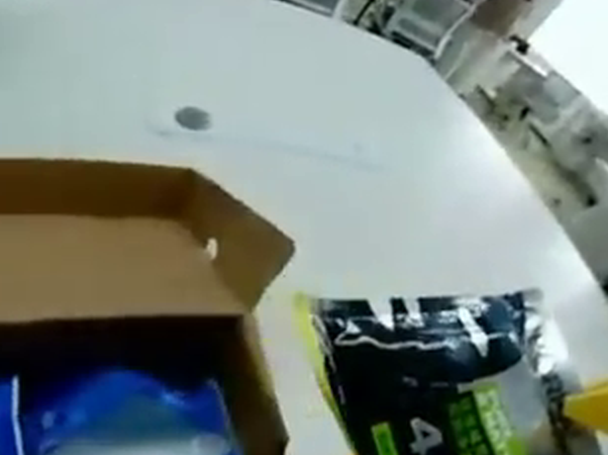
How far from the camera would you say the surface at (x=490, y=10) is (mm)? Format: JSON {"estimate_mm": 2692}
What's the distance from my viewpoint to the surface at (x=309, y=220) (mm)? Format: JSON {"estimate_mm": 401}
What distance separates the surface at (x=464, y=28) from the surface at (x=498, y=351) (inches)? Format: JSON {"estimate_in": 129.8}
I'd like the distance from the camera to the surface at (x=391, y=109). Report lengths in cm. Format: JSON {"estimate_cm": 69.0}
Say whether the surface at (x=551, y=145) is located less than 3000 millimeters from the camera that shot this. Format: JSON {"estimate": false}
